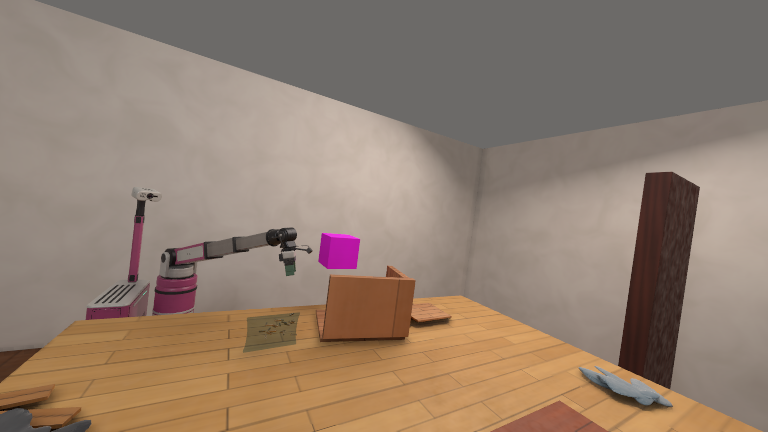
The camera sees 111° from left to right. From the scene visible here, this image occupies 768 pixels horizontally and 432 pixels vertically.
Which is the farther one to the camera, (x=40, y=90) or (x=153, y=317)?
(x=40, y=90)

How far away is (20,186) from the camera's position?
1989mm

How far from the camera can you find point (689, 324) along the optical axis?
2.265 meters

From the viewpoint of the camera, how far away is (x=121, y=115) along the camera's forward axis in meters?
2.227

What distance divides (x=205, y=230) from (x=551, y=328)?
3936 millimetres

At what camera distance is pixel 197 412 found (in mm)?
793

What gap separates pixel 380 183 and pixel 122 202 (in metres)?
2.493

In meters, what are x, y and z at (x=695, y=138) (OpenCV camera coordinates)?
(2.714, -0.675, 2.343)

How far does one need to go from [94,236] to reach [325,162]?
81.63 inches

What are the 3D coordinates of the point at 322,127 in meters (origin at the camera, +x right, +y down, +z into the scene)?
(-0.697, -1.004, 3.049)

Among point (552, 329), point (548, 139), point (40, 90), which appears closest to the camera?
point (40, 90)

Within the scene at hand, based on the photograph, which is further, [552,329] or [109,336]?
[552,329]

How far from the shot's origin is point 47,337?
6.945ft

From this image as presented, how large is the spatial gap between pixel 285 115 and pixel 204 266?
1717 millimetres

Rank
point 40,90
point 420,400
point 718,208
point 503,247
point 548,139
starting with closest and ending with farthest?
1. point 420,400
2. point 40,90
3. point 718,208
4. point 548,139
5. point 503,247

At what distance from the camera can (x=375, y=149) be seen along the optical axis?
133.82 inches

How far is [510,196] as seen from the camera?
3.836 m

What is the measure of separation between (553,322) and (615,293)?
74.7 cm

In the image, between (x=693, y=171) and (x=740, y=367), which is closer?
(x=740, y=367)

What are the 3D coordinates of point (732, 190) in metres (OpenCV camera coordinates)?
(2.775, -0.203, 2.141)

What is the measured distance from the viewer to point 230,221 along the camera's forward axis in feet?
8.771

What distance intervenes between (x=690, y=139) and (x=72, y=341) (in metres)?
4.293

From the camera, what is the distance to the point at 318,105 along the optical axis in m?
3.009
